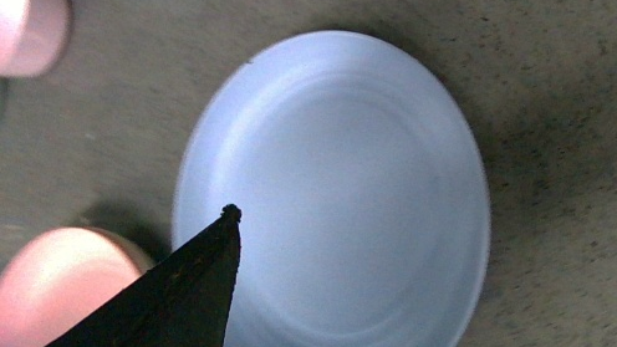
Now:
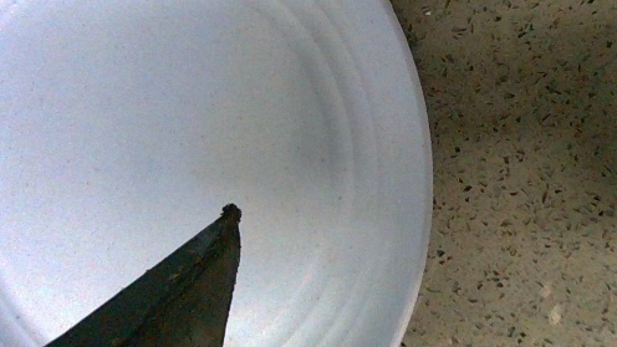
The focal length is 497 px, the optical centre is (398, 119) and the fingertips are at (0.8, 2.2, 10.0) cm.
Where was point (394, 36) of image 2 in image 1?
[434, 81]
